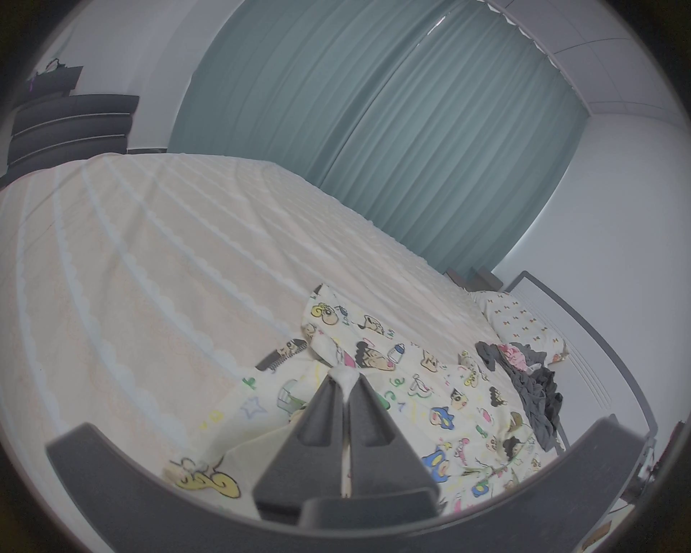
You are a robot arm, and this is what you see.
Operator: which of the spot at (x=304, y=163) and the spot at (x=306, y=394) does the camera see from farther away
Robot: Out of the spot at (x=304, y=163) and the spot at (x=306, y=394), the one further from the camera is the spot at (x=304, y=163).
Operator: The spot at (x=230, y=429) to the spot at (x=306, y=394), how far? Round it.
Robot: Between the spot at (x=230, y=429) and the spot at (x=306, y=394), the distance is 8 cm.
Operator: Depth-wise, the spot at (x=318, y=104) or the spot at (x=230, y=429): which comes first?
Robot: When the spot at (x=318, y=104) and the spot at (x=230, y=429) are compared by distance to the camera, the closer is the spot at (x=230, y=429).
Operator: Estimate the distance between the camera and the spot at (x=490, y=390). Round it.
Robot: The range from the camera to the spot at (x=490, y=390) is 30 cm.
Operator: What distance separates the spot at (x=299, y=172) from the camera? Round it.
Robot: Along the camera's viewing axis, the spot at (x=299, y=172) is 127 cm out.
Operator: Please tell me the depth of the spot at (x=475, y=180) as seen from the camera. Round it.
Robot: Relative to the camera, the spot at (x=475, y=180) sits at a depth of 116 cm.
